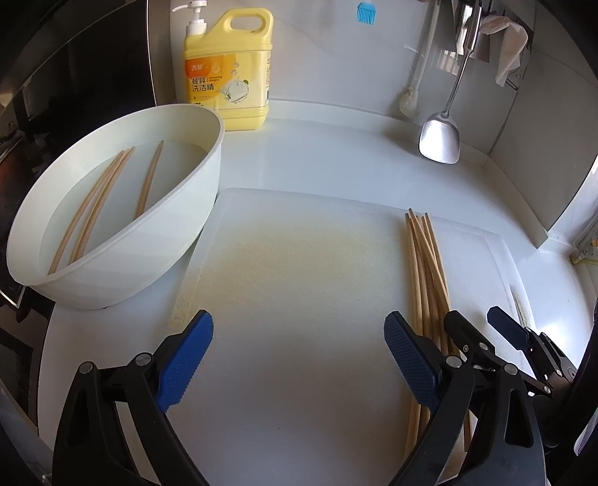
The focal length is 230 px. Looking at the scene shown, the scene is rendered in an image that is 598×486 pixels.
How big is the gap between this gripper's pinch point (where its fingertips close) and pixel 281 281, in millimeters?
44

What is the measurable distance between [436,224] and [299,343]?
20.3 cm

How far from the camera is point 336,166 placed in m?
0.291

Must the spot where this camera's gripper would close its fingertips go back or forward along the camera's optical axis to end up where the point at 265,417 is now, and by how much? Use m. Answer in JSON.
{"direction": "back", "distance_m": 0.019}

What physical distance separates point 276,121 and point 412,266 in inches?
13.67

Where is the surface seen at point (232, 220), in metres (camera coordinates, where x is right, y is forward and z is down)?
(-0.062, 0.204, -0.027)

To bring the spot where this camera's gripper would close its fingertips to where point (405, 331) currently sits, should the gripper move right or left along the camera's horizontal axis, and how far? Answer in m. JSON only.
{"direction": "right", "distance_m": 0.047}

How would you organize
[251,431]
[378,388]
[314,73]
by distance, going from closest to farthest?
[251,431], [378,388], [314,73]

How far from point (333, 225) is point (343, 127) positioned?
0.283 metres

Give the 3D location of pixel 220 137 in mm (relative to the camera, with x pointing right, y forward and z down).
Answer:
(-66, 169, -95)

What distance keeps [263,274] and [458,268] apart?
0.635ft

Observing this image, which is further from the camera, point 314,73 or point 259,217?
point 314,73

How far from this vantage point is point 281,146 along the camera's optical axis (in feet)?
1.026

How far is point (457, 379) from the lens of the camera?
54 mm

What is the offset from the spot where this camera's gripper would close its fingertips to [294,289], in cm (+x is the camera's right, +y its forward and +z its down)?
(-0.3, 3.7, -0.6)

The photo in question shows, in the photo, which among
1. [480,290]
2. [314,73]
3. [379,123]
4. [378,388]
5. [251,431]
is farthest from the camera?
[379,123]

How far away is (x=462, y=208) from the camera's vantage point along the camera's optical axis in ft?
0.913

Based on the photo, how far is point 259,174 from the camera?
26.3cm

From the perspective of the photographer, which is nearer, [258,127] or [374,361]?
[374,361]

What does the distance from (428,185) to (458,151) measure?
147 millimetres

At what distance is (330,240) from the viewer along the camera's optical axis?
19.9 cm

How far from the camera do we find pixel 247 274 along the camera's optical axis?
172 mm

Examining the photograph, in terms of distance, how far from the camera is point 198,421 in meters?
0.104

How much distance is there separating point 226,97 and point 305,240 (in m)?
0.269

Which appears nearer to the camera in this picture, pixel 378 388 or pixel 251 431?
pixel 251 431

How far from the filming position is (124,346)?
0.129m

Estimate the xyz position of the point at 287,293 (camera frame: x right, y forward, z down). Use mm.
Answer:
(-8, 165, 32)
